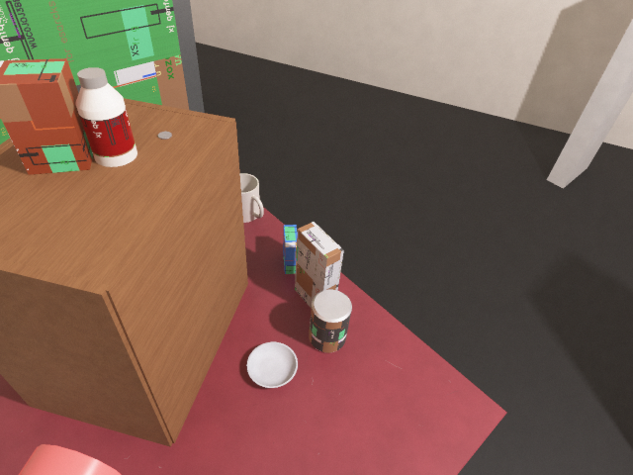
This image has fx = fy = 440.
The box at (316, 262) has a depth from the camera of 32.0 inches.
Along the camera's viewing axis, the bottle at (105, 120) is 20.9 inches out.
Relative to the camera, the bowl at (272, 364) sits at a depth of 32.2 inches.
Measured from the camera, the closer of point (346, 136) and point (146, 156) is point (146, 156).
Looking at point (2, 368) and point (269, 199), the camera sits closer to point (2, 368).
Comparing how far point (286, 374) and point (428, 163) are from the camera, the nearer is point (286, 374).
A straight line from point (286, 374) to the box at (316, 262) would be 8.4 inches long.
distance from the bowl at (272, 364) to the bottle at (105, 120) is roughly 20.0 inches
